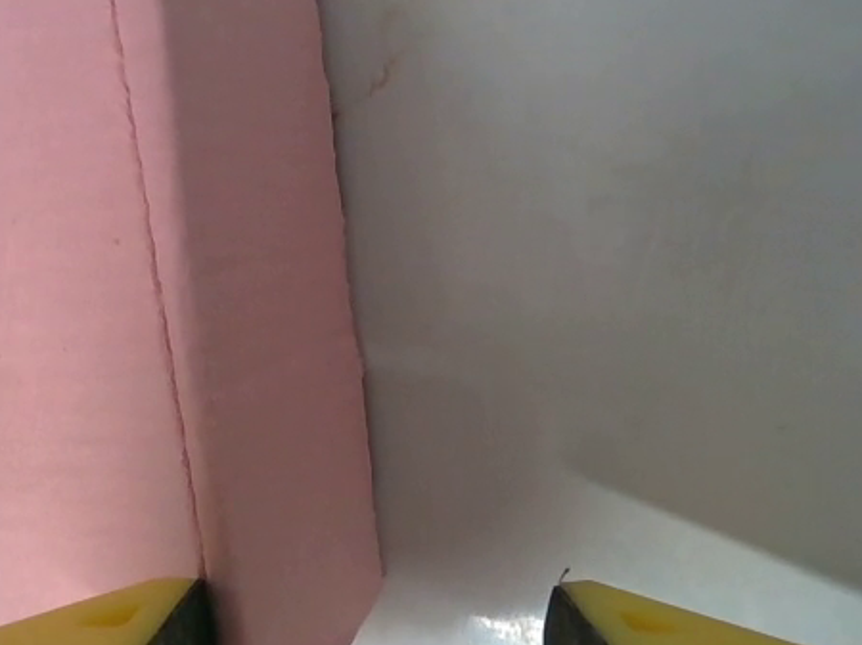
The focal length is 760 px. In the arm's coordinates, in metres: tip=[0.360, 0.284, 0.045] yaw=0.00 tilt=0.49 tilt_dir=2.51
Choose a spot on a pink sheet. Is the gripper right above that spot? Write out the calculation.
Pink sheet: pixel (54, 307)
Spot straight below the gripper: (452, 521)
Gap right in the picture ≈ -0.040 m
Gap up in the picture ≈ 0.038 m
Picture right, in the arm's axes = (cos(yaw), sin(yaw)) = (cos(0.00), sin(0.00)) = (1.000, 0.000)
Picture up, in the arm's axes = (-sin(yaw), cos(yaw)) = (0.000, 1.000)
Move = gap right · picture right + gap up · picture up = -0.040 · (1.000, 0.000) + 0.038 · (0.000, 1.000) = (-0.040, 0.038) m
Target = tip + move = (0.360, 0.284) + (-0.040, 0.038) = (0.320, 0.322) m
Distance to move = √((-0.040)² + 0.038²) = 0.055 m
Lined up (within 0.02 m)? 0.055 ≥ 0.02, so no
